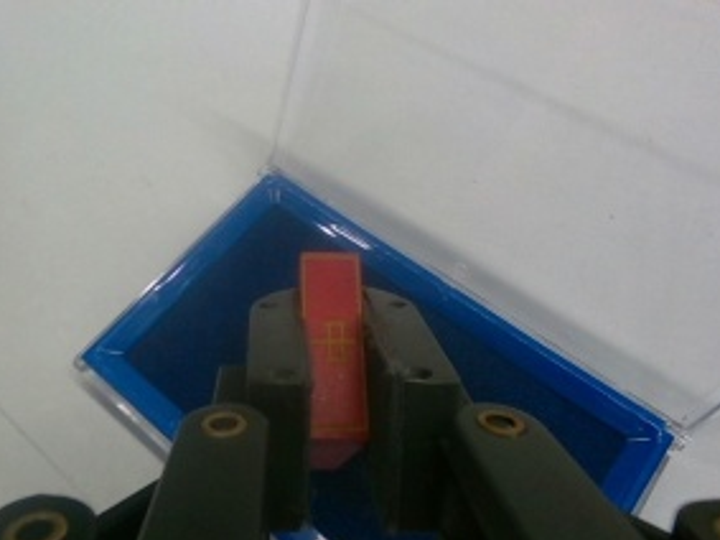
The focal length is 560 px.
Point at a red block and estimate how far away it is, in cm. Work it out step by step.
Position in the image: (329, 286)
Opposite edges: (329, 252), (339, 465)
Apparent span = sqrt((339 - 329)**2 + (465 - 252)**2) = 213 px
True span ~ 3.9 cm
Depth = focal length * true span / apparent span = 560 * 3.9 / 213 = 10.3 cm
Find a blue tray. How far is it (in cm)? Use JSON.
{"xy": [159, 355], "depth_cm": 15.3}
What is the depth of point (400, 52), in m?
0.221
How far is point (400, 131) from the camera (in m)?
0.203
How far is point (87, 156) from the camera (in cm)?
20.7
